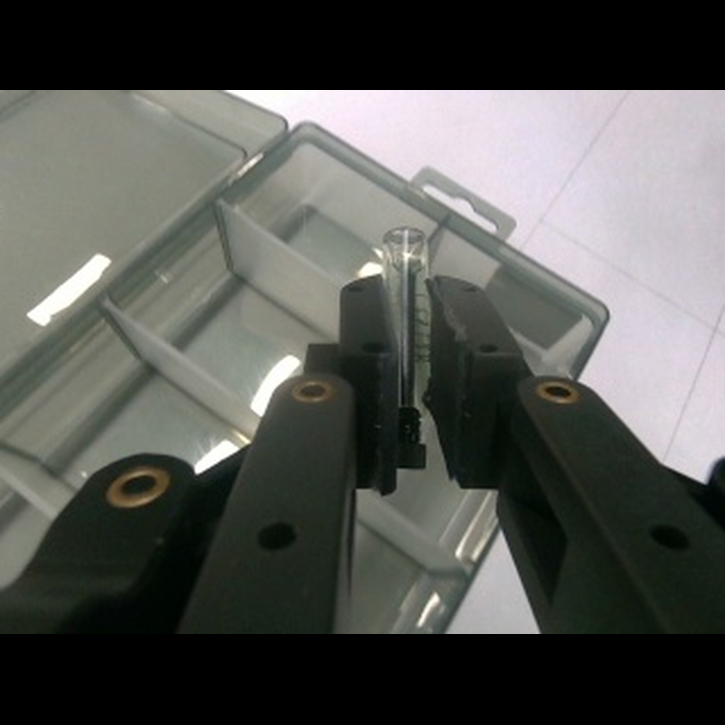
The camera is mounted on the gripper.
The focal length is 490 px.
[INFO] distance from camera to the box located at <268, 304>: 8 inches
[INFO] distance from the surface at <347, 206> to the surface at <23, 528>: 6 inches
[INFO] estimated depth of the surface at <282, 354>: 7 inches
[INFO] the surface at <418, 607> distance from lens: 6 inches
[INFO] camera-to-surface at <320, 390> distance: 3 inches
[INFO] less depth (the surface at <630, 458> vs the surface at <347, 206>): the surface at <630, 458>
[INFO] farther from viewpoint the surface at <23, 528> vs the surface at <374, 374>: the surface at <23, 528>
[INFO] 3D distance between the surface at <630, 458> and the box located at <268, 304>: 6 inches
